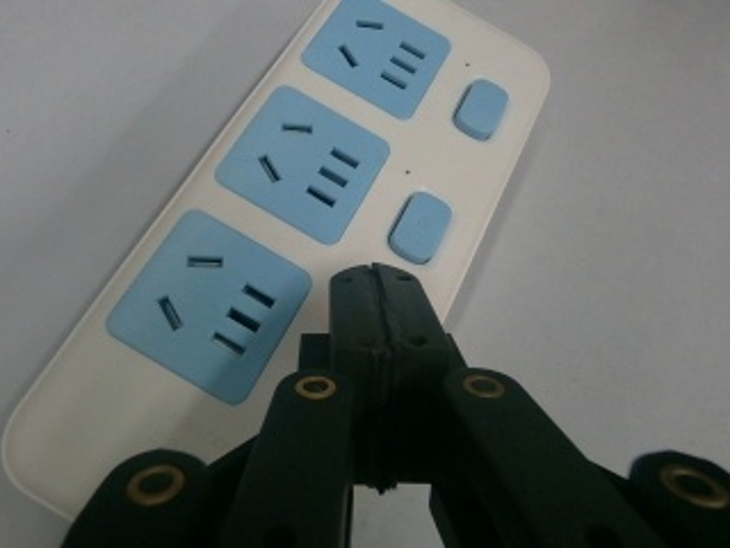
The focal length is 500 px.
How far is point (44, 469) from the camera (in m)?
0.100
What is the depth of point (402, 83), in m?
0.139
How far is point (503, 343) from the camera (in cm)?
15.1
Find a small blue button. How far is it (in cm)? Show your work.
Location: (423, 220)
Opposite edges: (399, 218), (442, 239)
Size in pixels = sqrt((442 - 399)^2 + (239 - 218)^2) = 48 px
True size ≈ 1.2 cm
Depth = focal length * true size / size in pixels = 500 * 1.2 / 48 = 12.5 cm
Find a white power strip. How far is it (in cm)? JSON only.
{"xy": [352, 172], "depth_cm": 12.8}
